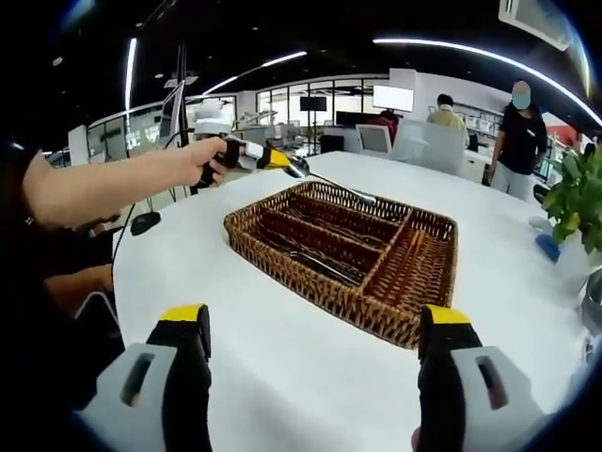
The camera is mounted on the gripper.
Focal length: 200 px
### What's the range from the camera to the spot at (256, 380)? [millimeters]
140

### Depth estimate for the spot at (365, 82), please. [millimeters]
4210

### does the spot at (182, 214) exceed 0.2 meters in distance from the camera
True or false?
True

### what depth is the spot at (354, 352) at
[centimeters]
17.2

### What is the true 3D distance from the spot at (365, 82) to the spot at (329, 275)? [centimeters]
558.2

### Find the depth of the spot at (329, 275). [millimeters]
273

